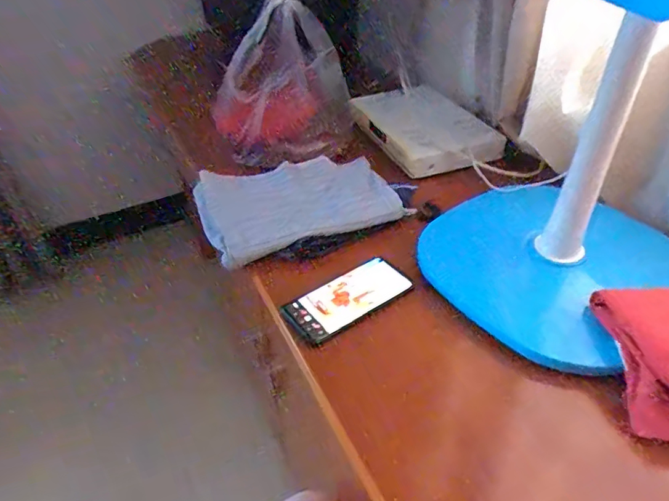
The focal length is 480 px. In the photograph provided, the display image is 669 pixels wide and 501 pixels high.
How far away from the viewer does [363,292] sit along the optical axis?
1.962 feet

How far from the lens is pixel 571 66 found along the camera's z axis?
25.08 inches

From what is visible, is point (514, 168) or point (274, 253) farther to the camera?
point (514, 168)

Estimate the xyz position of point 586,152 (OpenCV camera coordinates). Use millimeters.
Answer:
(272, -106, 516)

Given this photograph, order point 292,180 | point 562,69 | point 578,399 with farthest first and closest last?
point 578,399 > point 292,180 > point 562,69

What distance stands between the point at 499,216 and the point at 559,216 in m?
0.092

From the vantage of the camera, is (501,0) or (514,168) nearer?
(501,0)

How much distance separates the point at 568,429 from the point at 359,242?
0.518 m

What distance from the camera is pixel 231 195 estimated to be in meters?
0.725

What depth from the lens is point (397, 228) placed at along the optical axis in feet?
2.342

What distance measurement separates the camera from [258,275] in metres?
0.664

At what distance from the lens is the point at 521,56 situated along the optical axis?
30.47 inches

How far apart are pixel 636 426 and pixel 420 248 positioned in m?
0.309

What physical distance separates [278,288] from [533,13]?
564 millimetres

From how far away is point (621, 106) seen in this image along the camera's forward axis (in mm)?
473

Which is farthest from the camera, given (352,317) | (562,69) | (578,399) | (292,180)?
(578,399)

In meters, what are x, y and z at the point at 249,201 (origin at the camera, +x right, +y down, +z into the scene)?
(-0.131, -0.075, 0.733)

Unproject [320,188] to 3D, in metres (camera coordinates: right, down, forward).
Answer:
(-0.023, -0.097, 0.743)

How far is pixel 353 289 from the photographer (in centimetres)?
59.9

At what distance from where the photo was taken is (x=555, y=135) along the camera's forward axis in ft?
2.295

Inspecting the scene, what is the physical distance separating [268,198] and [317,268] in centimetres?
14.4

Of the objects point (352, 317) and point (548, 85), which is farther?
point (548, 85)

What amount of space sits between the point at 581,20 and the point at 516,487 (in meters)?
0.758
